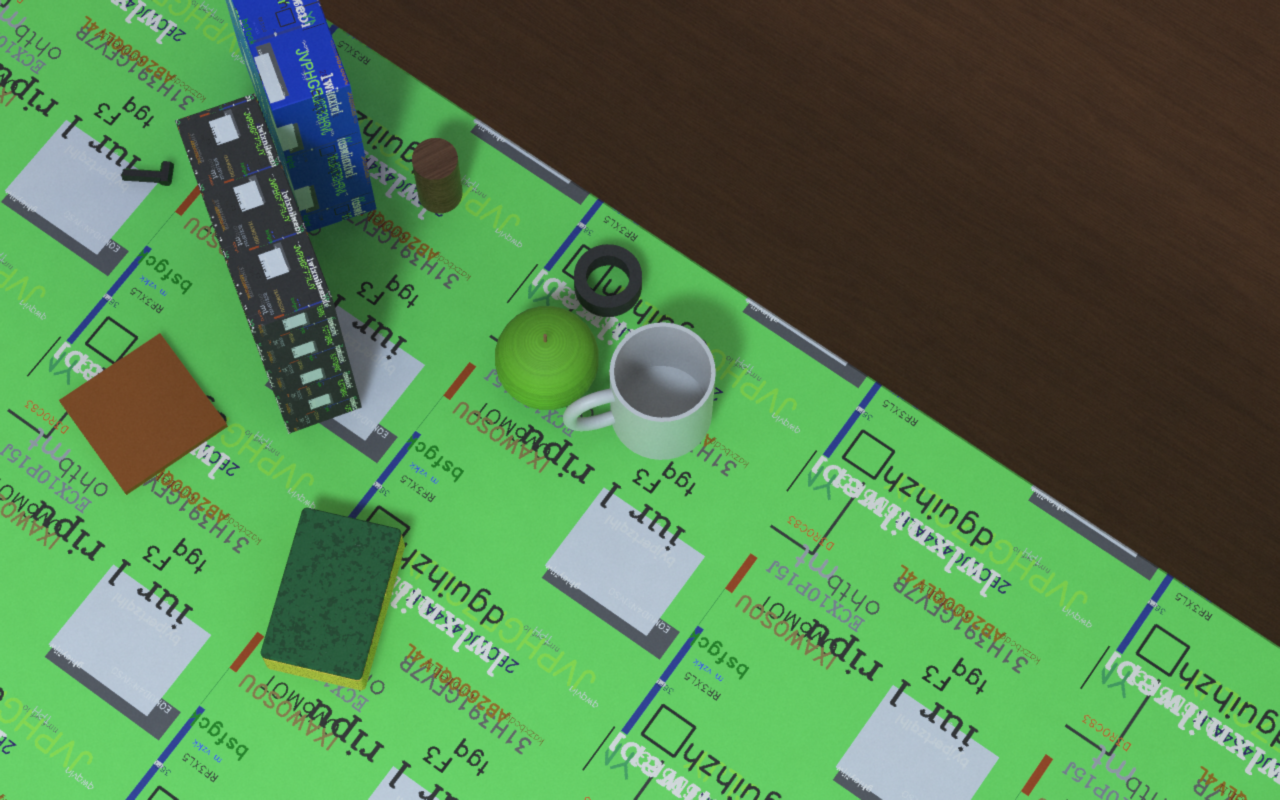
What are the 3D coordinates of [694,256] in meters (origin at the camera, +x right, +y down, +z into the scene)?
(0.059, -0.154, 2.946)

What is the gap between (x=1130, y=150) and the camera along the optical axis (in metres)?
2.990

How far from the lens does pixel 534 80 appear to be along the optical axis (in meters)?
3.016

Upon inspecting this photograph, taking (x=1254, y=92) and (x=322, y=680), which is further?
(x=1254, y=92)

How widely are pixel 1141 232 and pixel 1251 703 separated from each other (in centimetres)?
111.8

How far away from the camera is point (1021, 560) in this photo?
1952mm

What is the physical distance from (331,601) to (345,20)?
1274 mm

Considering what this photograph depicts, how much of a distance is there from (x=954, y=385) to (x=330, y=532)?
112.7cm

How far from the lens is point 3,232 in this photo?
2.034 meters

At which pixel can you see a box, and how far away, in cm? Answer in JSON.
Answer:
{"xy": [306, 106], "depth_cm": 185.1}

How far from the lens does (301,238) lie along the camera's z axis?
1.806 m

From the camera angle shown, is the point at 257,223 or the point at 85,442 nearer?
the point at 257,223

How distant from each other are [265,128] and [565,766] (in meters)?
0.483

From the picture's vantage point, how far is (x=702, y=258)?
294.5 cm

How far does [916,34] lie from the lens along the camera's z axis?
3.037 m

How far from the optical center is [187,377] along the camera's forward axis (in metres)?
1.989

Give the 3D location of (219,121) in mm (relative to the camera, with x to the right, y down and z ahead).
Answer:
(-281, -186, 1834)

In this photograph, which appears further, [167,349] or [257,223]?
[167,349]
